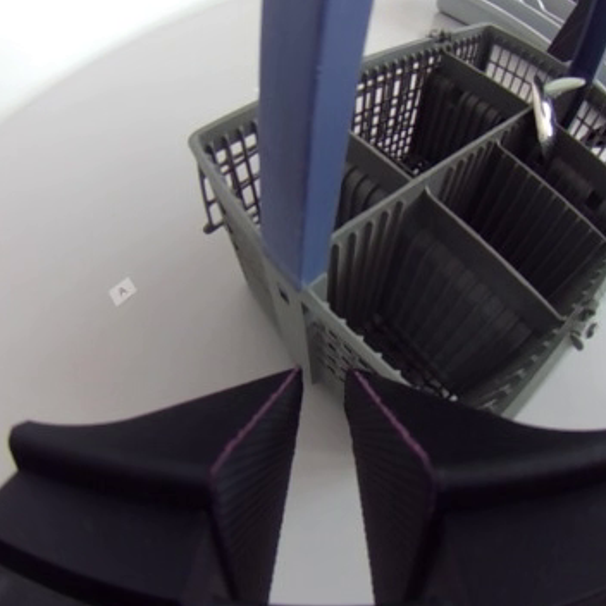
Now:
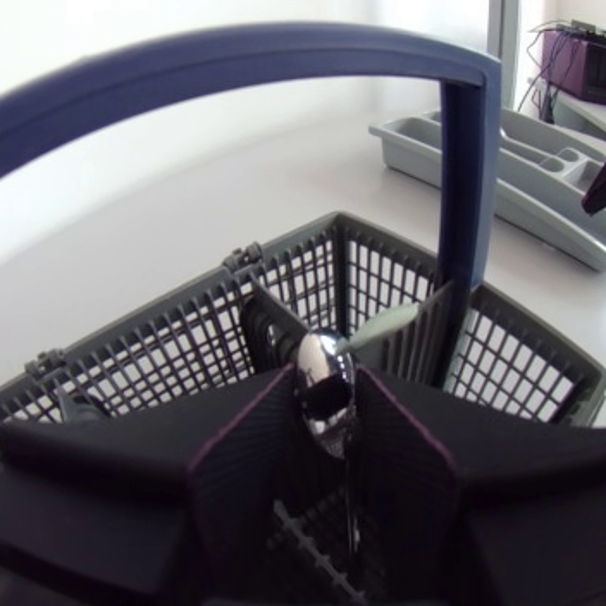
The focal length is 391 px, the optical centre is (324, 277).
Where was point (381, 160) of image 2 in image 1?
[435, 7]
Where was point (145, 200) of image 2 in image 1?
[206, 20]
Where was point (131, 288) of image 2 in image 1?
[215, 85]
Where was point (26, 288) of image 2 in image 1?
[90, 98]
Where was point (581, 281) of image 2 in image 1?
hidden
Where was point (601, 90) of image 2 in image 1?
out of view
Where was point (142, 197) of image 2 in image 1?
[201, 18]
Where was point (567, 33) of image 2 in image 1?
out of view
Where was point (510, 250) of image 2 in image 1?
hidden
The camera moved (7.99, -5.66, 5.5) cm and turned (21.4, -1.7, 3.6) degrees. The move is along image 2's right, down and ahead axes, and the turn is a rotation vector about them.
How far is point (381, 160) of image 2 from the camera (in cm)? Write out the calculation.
Match in image 1: (435, 7)
Lens distortion: too large to triangulate
Estimated depth ≈ 53.6 cm
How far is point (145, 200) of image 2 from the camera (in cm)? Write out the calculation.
Match in image 1: (206, 20)
Lens distortion: too large to triangulate
Estimated depth ≈ 49.2 cm
